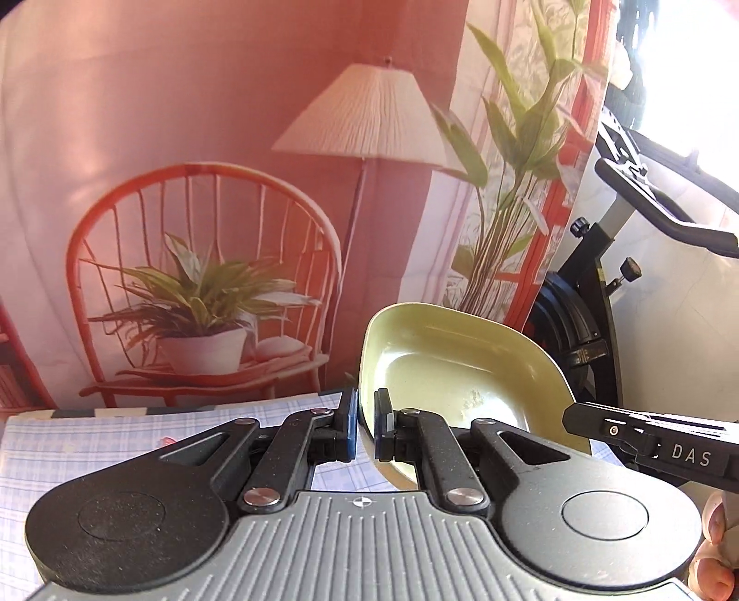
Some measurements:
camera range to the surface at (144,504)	4.8 centimeters
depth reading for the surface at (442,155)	41.1 centimeters
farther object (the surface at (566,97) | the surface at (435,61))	The surface at (566,97)
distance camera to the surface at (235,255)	39.0 centimeters
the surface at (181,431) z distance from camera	37.9 centimeters
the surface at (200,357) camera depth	45.5 centimeters
